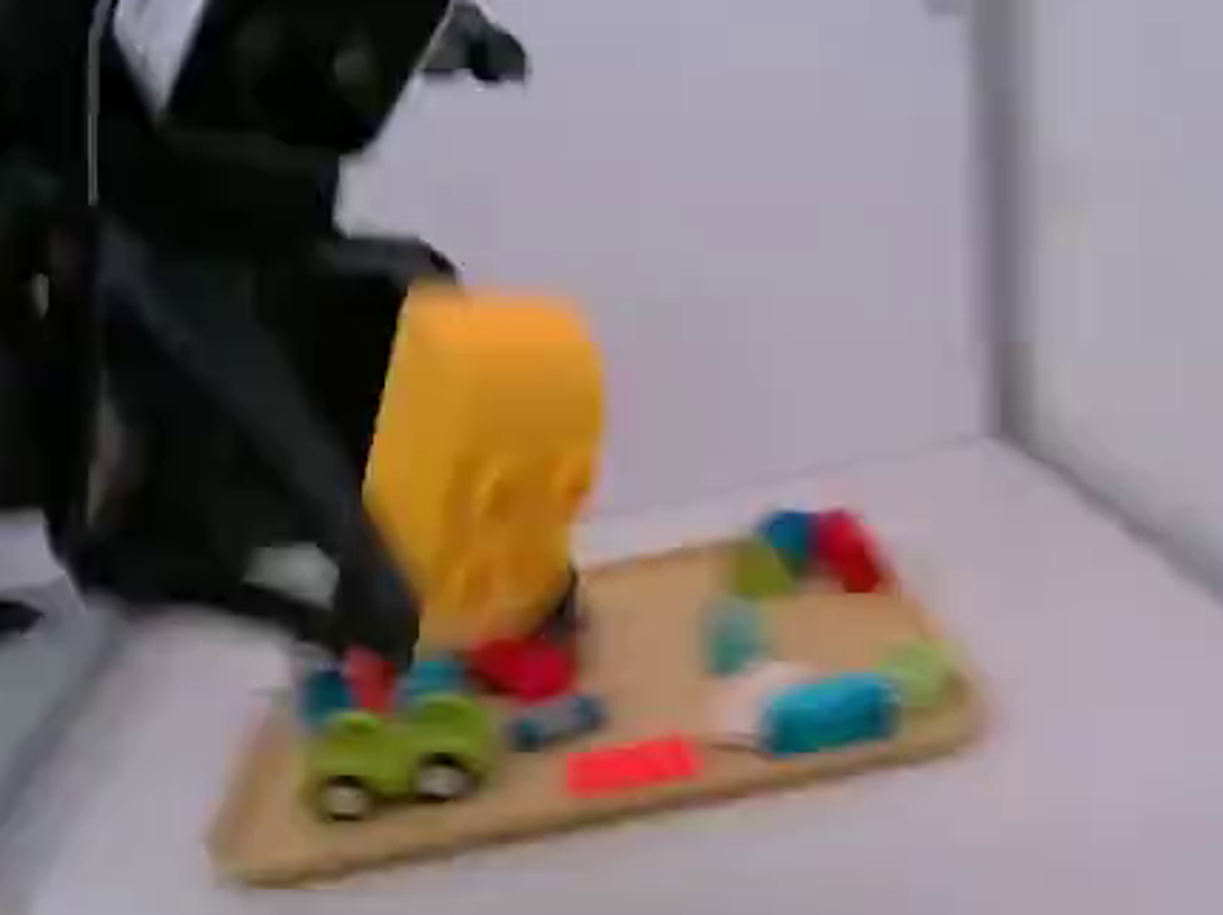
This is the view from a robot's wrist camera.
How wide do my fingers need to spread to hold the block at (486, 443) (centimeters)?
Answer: 3.6
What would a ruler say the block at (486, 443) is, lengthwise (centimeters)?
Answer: 5.8
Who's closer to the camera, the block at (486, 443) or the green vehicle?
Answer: block
